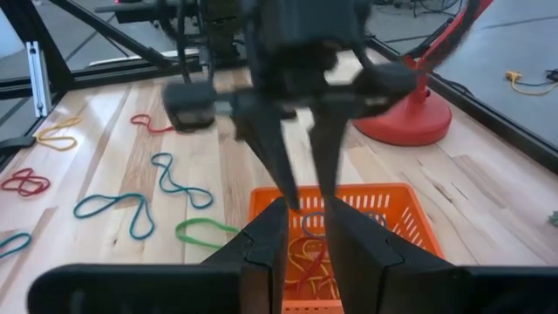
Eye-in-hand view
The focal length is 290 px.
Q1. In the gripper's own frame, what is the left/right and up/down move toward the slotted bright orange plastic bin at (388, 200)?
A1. 0.095 meters right, 0.079 meters down.

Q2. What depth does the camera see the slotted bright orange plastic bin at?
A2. Around 0.278 meters.

